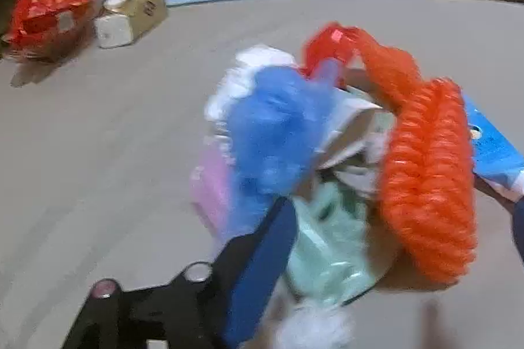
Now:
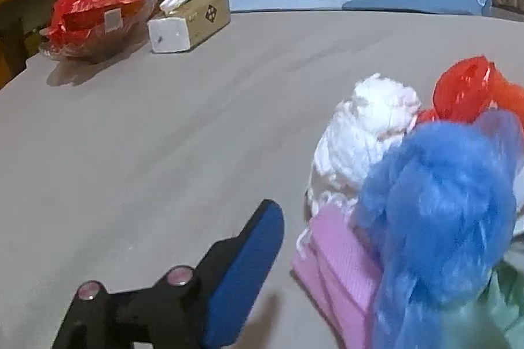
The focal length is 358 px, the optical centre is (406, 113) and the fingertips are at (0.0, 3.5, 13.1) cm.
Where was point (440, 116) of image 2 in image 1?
[304, 71]
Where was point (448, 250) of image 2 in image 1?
[263, 153]
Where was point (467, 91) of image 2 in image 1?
[323, 49]
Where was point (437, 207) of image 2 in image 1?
[256, 122]
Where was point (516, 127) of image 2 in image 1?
[336, 67]
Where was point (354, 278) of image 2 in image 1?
[223, 189]
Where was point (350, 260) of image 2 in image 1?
[221, 178]
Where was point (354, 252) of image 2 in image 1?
[224, 172]
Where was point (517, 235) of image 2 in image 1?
[349, 157]
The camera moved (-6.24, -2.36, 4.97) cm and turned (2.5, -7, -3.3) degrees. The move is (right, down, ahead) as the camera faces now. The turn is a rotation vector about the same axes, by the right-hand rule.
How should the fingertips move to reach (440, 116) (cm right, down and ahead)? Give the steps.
In image 1: (304, 71)
Lens distortion: small
Corrected for the turn = (304, 71) rotated by (-2.5, 7, 3.3) degrees = (352, 83)
Parallax in x = 352 - 440 = -88 px
Pixels from centre = 352 - 406 = -54 px
Depth = (focal length * move right - pixels from centre * move ahead) / parallax = (358 * (-6.24) - (-54) * 4.97) / (-88) = (-2233.92 - (-268.38)) / (-88) = -1965.54 / (-88) = 22.3 cm
Right of the camera = (x - centre x) * depth / focal length = (440 - 406) * 22.3 / 358 = 2.1 cm
Down from the camera = (y - centre y) * depth / focal length = (116 - 113) * 22.3 / 358 = 0.2 cm
From the fingertips = (right, down, depth) - fingertips = (2.1, 0.2, 22.3) - (0.0, 3.5, 13.1) = (2.1, -3.3, 9.2) cm
Would the fingertips close on that exact spot? no
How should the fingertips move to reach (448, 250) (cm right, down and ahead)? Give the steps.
In image 1: (263, 153)
Lens distortion: too large to triangulate
Depth ~ 11.2 cm
Right of the camera ~ 1.4 cm
Down from the camera ~ 4.5 cm
From the fingertips = (right, down, depth) - fingertips = (1.4, 4.5, 11.2) - (0.0, 3.5, 13.1) = (1.4, 1.0, -1.9) cm
Would the fingertips close on that exact spot? yes
